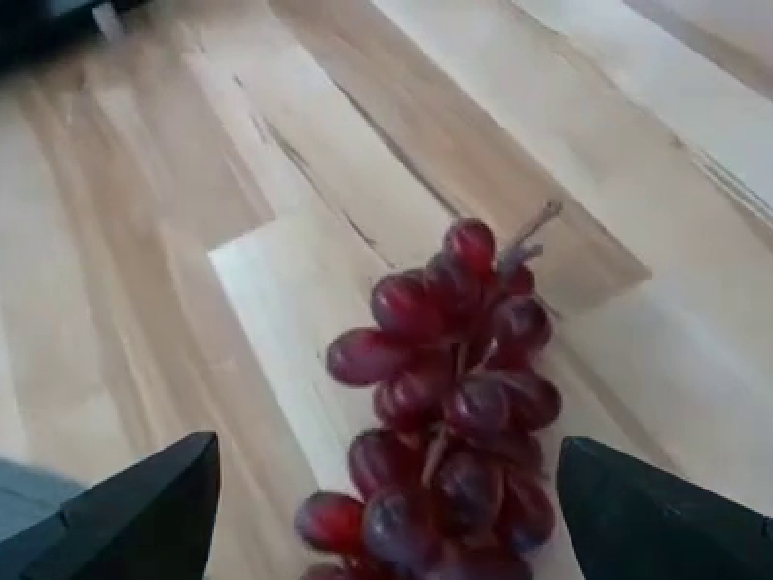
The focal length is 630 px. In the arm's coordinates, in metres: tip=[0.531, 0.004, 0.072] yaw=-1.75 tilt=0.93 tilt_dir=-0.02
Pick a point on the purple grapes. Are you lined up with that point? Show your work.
Purple grapes: pixel (442, 458)
Going straight down, the gripper lands at: (428, 533)
Offset right in the image ≈ 0.004 m
Offset up in the image ≈ 0.020 m
Image right, in the arm's axes = (cos(yaw), sin(yaw)) = (cos(-1.75), sin(-1.75)) = (-0.178, -0.984)
Image up, in the arm's axes = (-sin(yaw), cos(yaw)) = (0.984, -0.178)
Move = offset right × image right + offset up × image up = 0.004 × (-0.178, -0.984) + 0.020 × (0.984, -0.178) = (0.019, -0.007) m
Target = tip + move = (0.531, 0.004) + (0.019, -0.007) = (0.550, -0.003) m
Distance to move = √(0.019² + (-0.007)²) = 0.02025 m
Lined up (within 0.02 m)? 0.02025 ≥ 0.02, so no
